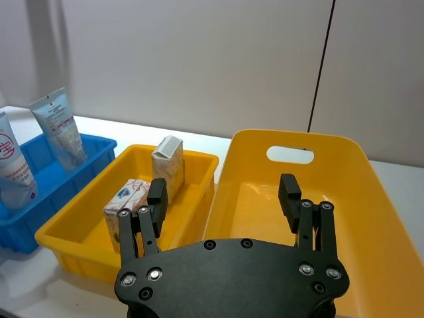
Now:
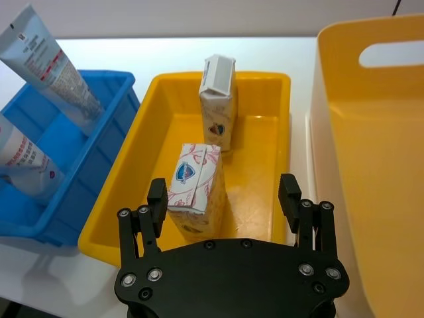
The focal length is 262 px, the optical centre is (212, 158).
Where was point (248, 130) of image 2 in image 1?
[189, 193]
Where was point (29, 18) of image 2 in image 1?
[60, 94]
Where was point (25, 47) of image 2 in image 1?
[50, 109]
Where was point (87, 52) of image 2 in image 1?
[91, 126]
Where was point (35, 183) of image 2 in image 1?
[18, 198]
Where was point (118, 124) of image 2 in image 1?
[94, 170]
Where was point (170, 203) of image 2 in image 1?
[107, 207]
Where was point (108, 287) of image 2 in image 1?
[42, 286]
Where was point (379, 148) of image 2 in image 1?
[278, 217]
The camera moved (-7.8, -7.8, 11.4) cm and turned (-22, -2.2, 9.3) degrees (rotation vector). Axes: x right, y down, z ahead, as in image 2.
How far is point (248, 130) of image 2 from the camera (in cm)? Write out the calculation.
In image 1: (189, 193)
Lens distortion: small
Corrected for the turn = (189, 193) rotated by (22, 2.2, -9.3) degrees = (197, 94)
Shift in x = 197 - 248 = -51 px
Pixels from centre = 197 - 212 = -15 px
Depth = (focal length · move right - pixels from centre · move ahead) / shift = (262 · (-7.8) - (-15) · 11.4) / (-51) = (-2043.6 - (-171)) / (-51) = -1872.6 / (-51) = 36.7 cm
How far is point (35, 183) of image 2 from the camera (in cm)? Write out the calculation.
In image 1: (18, 198)
Lens distortion: small
Corrected for the turn = (18, 198) rotated by (22, 2.2, -9.3) degrees = (35, 126)
Shift in y = 126 - 183 = -57 px
Pixels from centre = 126 - 158 = -32 px
Depth = (focal length · move down - pixels from centre · move ahead) / shift = (262 · (-7.8) - (-32) · 11.4) / (-57) = (-2043.6 - (-364.8)) / (-57) = -1678.8 / (-57) = 29.5 cm
